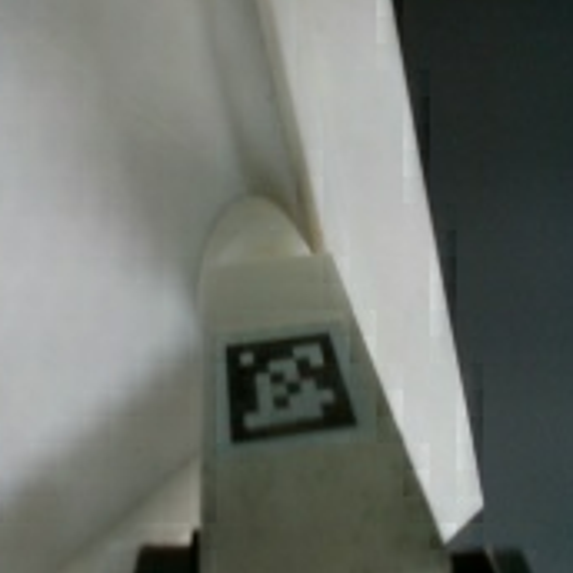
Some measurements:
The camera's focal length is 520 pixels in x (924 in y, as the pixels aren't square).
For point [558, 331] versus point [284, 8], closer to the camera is point [284, 8].
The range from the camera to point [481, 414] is 7.0 inches.
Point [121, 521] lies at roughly 6.2 inches from the camera.
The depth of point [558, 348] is 7.0 inches.
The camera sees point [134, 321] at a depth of 5.9 inches.
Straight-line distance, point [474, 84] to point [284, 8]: 2.8 inches.
